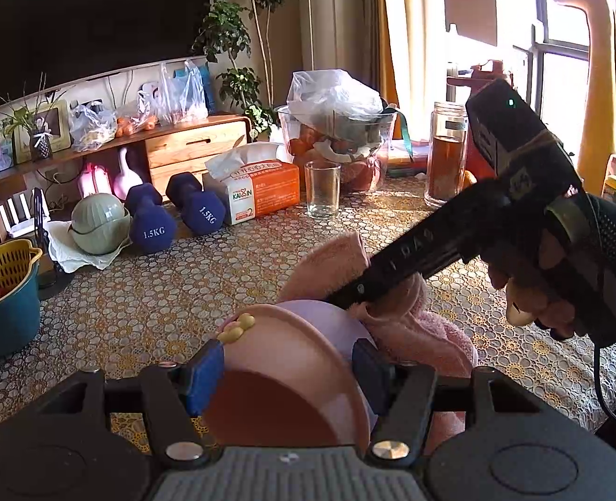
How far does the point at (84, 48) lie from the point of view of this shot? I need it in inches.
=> about 50.0 inches
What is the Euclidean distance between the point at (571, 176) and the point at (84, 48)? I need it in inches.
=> about 76.1 inches
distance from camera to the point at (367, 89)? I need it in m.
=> about 0.592 metres
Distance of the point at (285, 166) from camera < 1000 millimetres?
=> yes
